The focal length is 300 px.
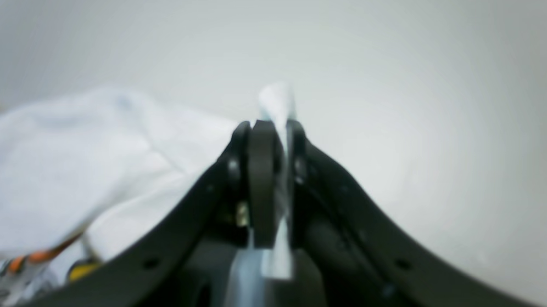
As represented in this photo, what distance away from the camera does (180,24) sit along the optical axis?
0.236m

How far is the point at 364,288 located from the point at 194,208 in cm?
4.4

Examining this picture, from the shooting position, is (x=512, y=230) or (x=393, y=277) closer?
(x=393, y=277)

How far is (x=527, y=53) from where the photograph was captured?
159mm

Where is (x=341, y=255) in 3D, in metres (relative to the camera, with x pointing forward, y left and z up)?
(0.070, -0.016, -0.024)

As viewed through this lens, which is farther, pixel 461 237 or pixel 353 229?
pixel 461 237

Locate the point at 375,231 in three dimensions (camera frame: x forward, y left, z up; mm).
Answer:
(65, -23, -17)

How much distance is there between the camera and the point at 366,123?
18.2 cm

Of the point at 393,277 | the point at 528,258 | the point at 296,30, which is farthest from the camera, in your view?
the point at 296,30

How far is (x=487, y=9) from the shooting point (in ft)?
0.554

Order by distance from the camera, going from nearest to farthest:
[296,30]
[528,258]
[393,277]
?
[393,277] < [528,258] < [296,30]

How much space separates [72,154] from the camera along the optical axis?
0.240 metres

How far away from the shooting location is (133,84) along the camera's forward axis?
241 millimetres

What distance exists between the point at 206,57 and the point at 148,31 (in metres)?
0.060

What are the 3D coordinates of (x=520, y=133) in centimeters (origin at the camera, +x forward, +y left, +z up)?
(15.5, -13.5, 1.1)

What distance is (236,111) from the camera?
21.0 centimetres

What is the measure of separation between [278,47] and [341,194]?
0.155 metres

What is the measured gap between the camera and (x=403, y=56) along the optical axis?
181 millimetres

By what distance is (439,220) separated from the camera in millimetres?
162

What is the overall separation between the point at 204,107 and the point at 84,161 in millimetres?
99

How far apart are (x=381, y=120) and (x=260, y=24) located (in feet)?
0.358

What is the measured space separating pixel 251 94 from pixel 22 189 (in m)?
0.201
